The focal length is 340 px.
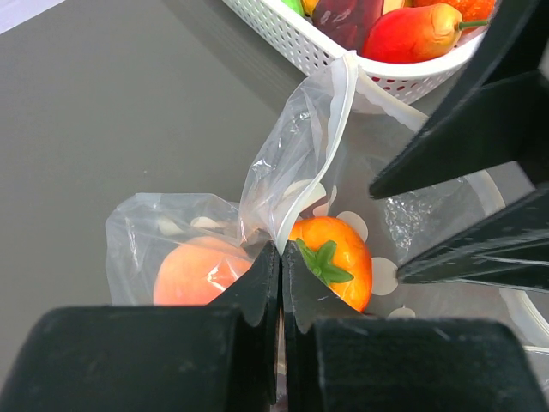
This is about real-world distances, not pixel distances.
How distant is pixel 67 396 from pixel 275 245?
4.39 inches

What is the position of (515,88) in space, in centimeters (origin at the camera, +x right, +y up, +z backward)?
(10.0, 5.0, -14.1)

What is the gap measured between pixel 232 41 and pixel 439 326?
39.7cm

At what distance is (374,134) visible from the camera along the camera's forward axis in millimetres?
299

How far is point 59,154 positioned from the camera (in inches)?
12.89

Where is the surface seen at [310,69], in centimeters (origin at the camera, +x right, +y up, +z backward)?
(3.0, 13.0, -31.6)

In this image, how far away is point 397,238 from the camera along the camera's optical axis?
0.914 feet

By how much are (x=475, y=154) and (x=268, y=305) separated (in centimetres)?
14.4

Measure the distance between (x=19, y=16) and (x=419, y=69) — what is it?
452mm

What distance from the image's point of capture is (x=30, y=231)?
11.81 inches

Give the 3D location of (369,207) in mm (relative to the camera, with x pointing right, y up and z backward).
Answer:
(77, -1, -285)

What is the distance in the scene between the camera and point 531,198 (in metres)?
0.113

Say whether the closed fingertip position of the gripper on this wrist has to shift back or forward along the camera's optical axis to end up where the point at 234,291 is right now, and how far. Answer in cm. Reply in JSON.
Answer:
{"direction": "back", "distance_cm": 5.7}

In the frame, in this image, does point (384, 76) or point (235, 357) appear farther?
point (384, 76)

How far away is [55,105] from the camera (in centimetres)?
34.9

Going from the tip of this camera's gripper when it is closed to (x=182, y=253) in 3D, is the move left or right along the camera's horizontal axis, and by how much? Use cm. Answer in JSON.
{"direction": "left", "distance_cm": 6.7}

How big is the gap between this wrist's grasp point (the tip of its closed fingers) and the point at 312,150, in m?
0.046

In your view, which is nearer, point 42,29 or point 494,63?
point 494,63

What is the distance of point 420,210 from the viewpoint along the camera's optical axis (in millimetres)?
283

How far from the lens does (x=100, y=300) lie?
0.905 ft

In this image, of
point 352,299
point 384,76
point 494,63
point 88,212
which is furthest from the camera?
point 88,212

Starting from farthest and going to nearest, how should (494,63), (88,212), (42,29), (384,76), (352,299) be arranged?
(42,29) → (88,212) → (384,76) → (352,299) → (494,63)

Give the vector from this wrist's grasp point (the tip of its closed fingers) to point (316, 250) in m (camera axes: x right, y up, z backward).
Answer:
(0.023, -0.009, -0.065)

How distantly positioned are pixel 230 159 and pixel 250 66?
11.4 cm

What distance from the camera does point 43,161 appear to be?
325 mm

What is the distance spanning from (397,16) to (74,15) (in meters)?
0.374

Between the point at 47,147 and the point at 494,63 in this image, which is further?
the point at 47,147
